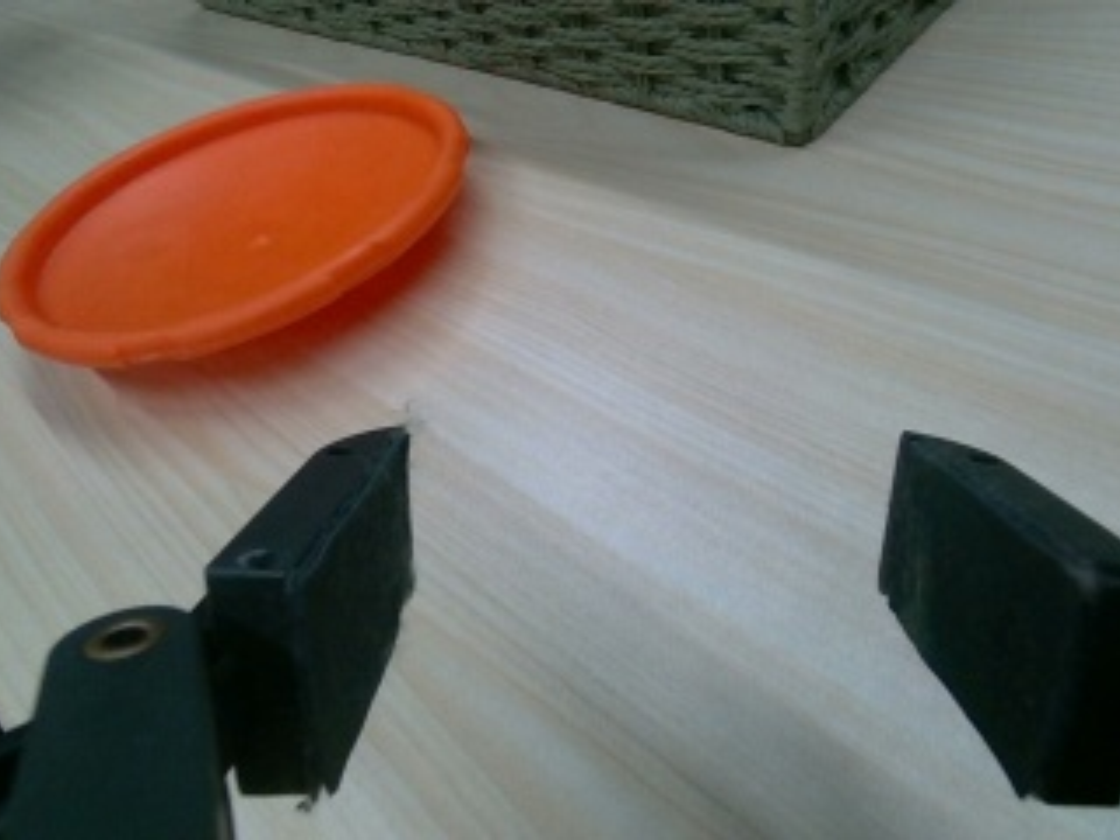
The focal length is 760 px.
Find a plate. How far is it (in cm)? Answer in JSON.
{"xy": [232, 218], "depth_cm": 26.2}
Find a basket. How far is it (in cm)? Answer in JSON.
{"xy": [656, 54], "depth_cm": 24.6}
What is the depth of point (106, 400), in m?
0.223
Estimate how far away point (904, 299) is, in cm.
18.8
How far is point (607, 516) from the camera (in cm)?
16.5
